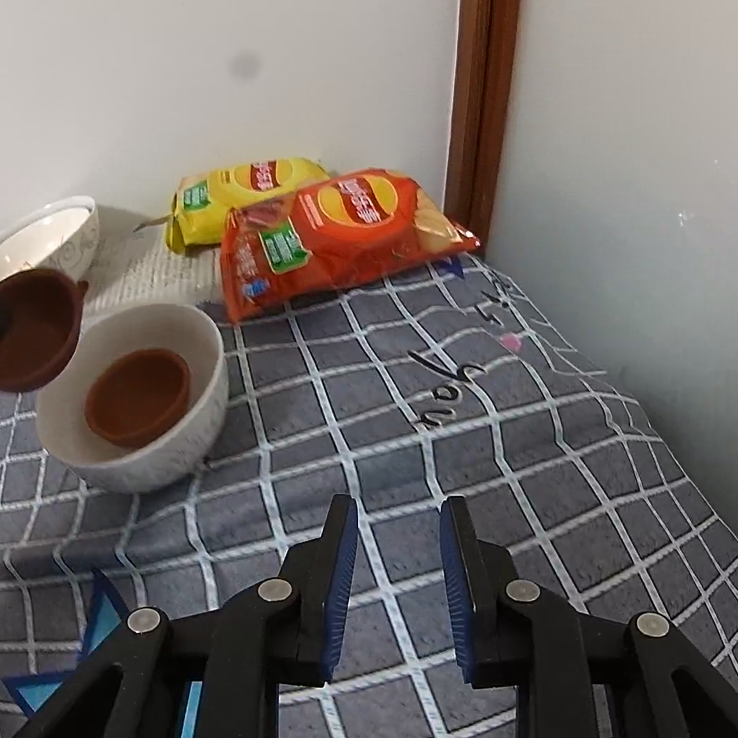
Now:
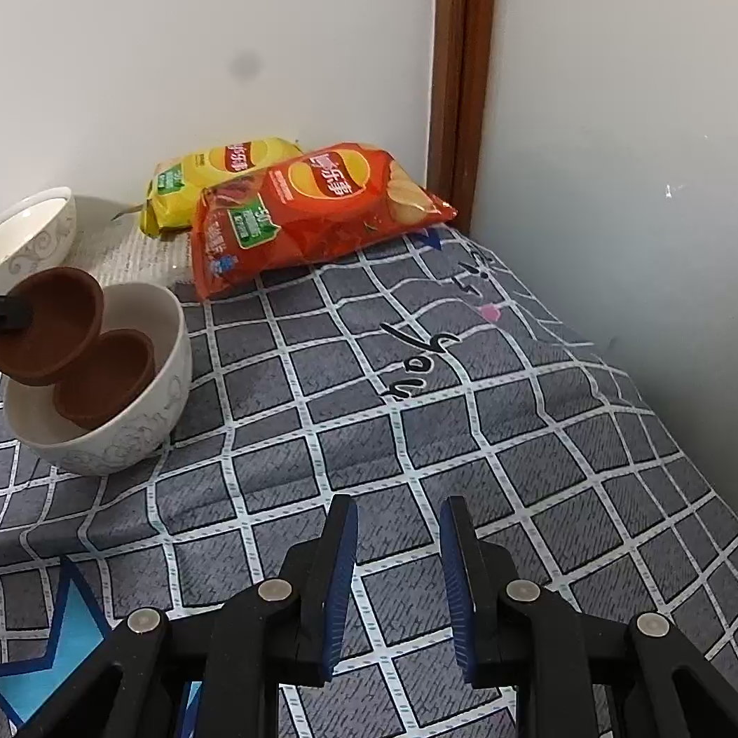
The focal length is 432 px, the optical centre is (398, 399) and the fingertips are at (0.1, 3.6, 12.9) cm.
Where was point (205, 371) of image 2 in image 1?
[237, 392]
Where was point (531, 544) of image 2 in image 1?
[550, 565]
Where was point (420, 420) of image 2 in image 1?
[449, 448]
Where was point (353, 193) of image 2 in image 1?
[382, 221]
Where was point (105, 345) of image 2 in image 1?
[136, 363]
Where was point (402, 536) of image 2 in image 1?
[432, 557]
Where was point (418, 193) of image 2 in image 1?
[443, 222]
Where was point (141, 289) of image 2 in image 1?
[175, 310]
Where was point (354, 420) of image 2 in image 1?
[388, 447]
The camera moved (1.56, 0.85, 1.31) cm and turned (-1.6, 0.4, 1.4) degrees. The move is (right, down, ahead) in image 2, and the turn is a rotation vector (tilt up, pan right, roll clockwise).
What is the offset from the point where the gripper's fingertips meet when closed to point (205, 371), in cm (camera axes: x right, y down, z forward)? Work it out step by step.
In image 1: (237, 392)
Lens distortion: too large to triangulate
Depth by eye ≈ 24.8 cm
Right of the camera ≈ -12.0 cm
Down from the camera ≈ -1.7 cm
From the fingertips = (right, down, depth) - fingertips = (-12.0, -1.7, 24.8) - (0.1, 3.6, 12.9) = (-12.1, -5.3, 11.9) cm
Between the fingers? no
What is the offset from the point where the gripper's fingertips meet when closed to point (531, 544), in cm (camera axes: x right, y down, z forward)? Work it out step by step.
In image 1: (550, 565)
Lens distortion: too large to triangulate
Depth by eye ≈ 18.9 cm
Right of the camera ≈ 6.3 cm
Down from the camera ≈ 6.9 cm
From the fingertips = (right, down, depth) - fingertips = (6.3, 6.9, 18.9) - (0.1, 3.6, 12.9) = (6.2, 3.3, 6.0) cm
Between the fingers? no
